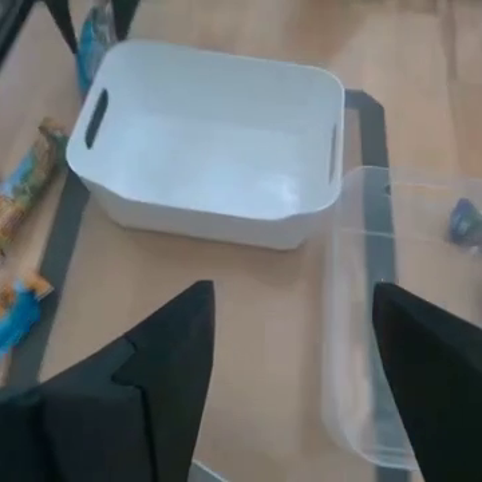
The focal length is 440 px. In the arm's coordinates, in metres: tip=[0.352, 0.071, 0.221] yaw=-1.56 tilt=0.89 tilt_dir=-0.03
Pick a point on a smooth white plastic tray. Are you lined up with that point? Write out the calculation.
Smooth white plastic tray: at (205, 147)
Spot straight below the gripper: (250, 431)
Error right in the picture ≈ -0.046 m
Error up in the picture ≈ 0.244 m
Picture right, in the arm's axes = (cos(yaw), sin(yaw)) = (cos(-1.56), sin(-1.56)) = (0.011, -1.000)
Picture up, in the arm's axes = (-sin(yaw), cos(yaw)) = (1.000, 0.011)
Move = error right · picture right + error up · picture up = -0.046 · (0.011, -1.000) + 0.244 · (1.000, 0.011) = (0.243, 0.049) m
Target = tip + move = (0.352, 0.071) + (0.243, 0.049) = (0.595, 0.120) m
Length of the move = √(0.243² + 0.049²) = 0.248 m
Lined up (within 0.02 m)? 0.248 ≥ 0.02, so no
